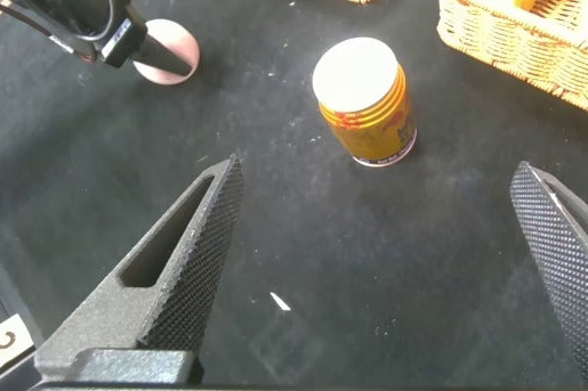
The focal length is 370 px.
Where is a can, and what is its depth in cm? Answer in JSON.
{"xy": [360, 80], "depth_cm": 25.0}
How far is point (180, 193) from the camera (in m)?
0.38
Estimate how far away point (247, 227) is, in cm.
34.3
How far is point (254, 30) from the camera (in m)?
0.42
